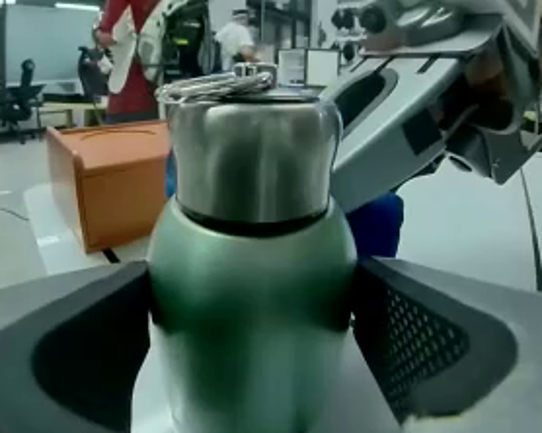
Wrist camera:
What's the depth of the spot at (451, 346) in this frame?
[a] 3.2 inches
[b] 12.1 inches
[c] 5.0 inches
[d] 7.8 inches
a
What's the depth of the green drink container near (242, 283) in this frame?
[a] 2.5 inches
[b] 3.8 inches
b
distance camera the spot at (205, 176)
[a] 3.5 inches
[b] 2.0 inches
a
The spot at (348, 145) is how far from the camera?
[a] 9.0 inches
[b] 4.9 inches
b
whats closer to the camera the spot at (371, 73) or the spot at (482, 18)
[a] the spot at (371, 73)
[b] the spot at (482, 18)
b
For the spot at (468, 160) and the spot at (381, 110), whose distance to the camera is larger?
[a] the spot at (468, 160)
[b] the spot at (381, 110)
a
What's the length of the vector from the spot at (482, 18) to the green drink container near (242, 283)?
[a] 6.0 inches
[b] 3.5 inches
a
